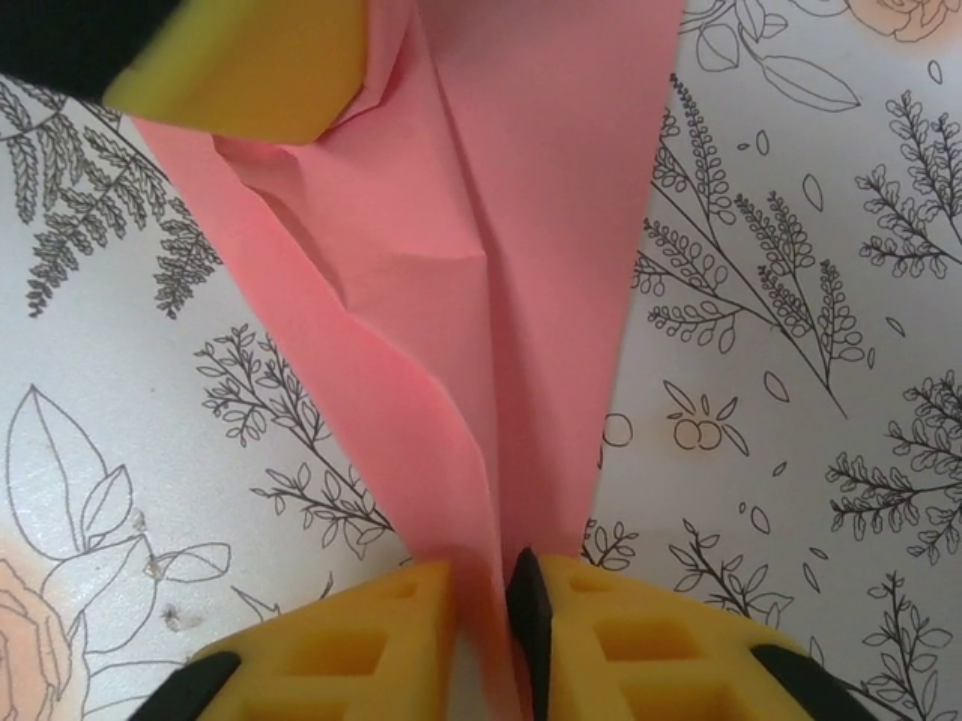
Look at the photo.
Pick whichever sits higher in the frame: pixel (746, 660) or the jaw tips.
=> The jaw tips are higher in the frame.
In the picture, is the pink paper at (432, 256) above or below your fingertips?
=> In the picture, the pink paper at (432, 256) is above the fingertips.
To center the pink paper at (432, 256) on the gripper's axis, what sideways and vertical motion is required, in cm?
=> It's 1.0 cm to the left and 4.7 cm up in the gripper's frame.
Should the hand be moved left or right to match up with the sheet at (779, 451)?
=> It's right for the sheet at (779, 451).
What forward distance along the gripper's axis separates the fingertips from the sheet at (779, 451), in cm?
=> Close to 1.7 cm.
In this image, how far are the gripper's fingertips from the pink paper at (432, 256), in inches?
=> approx 2.1 in
